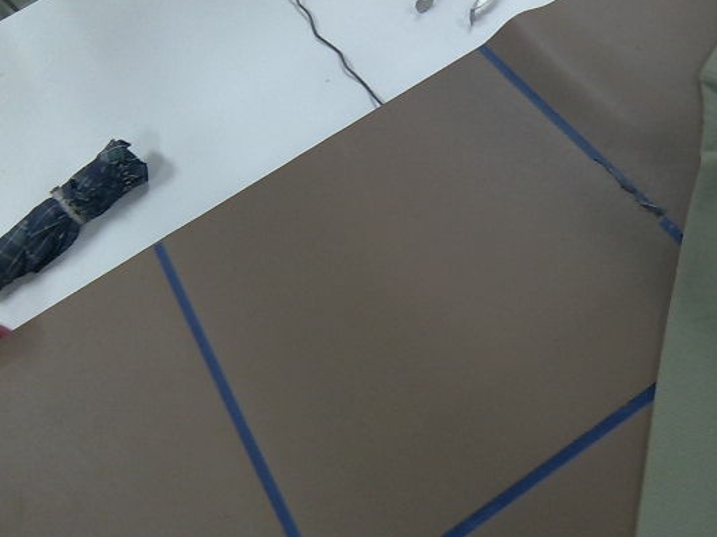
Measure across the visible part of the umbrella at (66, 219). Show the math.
True size: about 5.2 cm
Endpoints: (49, 198), (78, 232)
Size in pixels = sqrt((78 - 49)^2 + (232 - 198)^2) = 45 px
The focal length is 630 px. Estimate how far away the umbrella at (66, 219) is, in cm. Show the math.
Distance from the camera = focal length * true size / size in pixels = 630 * 5.2 / 45 = 72.8 cm
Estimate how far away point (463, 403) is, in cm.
51.1
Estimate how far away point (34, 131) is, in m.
0.89
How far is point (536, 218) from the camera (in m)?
0.58
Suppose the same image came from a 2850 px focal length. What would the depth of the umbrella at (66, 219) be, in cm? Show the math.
Distance from the camera = focal length * true size / size in pixels = 2850 * 5.2 / 45 = 329.3 cm
